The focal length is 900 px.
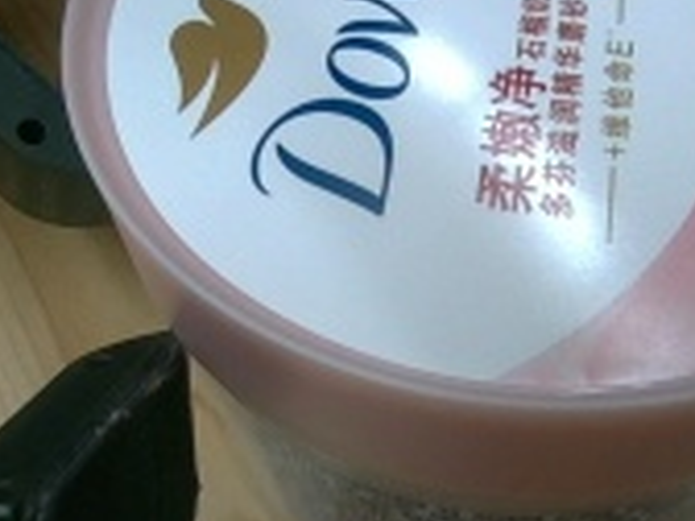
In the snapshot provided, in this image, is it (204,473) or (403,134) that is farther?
(204,473)

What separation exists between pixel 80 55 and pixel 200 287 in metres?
0.028

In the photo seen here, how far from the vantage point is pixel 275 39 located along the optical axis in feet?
0.278

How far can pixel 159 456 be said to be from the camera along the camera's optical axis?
0.076 meters

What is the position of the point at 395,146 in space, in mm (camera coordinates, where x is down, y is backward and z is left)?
(-9, -76, -4)

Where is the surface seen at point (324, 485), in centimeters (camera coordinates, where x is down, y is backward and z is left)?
(2.3, -8.9, 0.2)

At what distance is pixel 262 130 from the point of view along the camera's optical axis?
79mm

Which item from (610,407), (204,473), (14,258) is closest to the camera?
(610,407)

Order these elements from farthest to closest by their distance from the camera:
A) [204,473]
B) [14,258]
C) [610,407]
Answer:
[14,258] > [204,473] > [610,407]

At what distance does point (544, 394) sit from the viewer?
62 mm

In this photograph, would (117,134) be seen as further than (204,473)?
No

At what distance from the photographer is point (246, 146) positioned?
0.078m

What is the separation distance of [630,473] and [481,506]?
1.3 cm

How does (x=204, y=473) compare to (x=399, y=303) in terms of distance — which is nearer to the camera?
(x=399, y=303)

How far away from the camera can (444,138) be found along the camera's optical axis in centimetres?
7.6

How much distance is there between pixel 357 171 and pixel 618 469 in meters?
0.032

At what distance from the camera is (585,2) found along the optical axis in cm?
8.4

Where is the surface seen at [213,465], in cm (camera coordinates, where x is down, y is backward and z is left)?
(3.3, -14.3, 2.1)

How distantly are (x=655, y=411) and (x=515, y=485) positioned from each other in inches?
0.57

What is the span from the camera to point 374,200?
0.073 metres

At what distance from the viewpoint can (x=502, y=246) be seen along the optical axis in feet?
0.228

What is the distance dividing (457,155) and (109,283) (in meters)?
0.105
